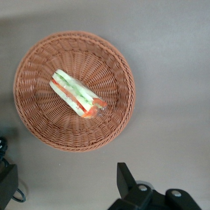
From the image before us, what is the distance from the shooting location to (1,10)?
40.0 cm

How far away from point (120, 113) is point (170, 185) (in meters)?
0.297

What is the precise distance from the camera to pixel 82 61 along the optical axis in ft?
1.402

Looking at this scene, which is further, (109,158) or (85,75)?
(109,158)

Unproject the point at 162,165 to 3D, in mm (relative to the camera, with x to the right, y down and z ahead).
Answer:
(171, 184, 519)

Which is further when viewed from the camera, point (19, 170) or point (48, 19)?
point (19, 170)

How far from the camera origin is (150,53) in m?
0.440

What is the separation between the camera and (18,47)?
0.422 meters

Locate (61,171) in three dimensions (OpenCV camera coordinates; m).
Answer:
(-0.133, 0.204, 0.510)

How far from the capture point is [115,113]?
17.82 inches

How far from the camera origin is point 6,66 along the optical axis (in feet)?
1.414

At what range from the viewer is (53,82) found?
40.9 cm

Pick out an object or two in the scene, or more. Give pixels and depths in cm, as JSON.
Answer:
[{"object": "sandwich", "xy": [76, 93], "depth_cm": 35.9}, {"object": "basket", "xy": [35, 118], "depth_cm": 43.8}]

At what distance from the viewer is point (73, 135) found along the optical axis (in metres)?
0.469

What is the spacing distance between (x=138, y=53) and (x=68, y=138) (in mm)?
292

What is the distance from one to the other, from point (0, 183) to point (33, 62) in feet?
1.123

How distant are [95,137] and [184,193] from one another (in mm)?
366

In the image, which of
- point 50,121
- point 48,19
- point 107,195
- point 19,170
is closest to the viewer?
point 48,19
